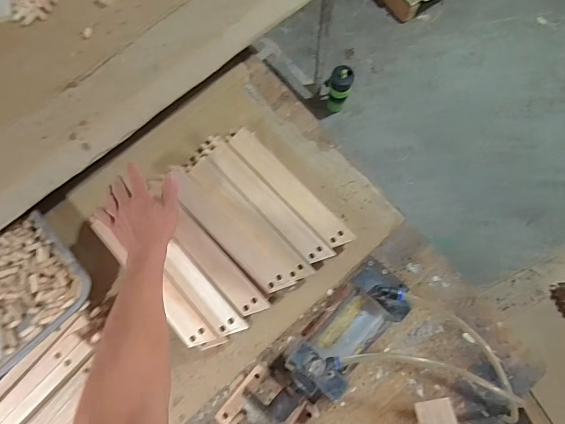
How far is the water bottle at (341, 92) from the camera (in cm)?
136.3
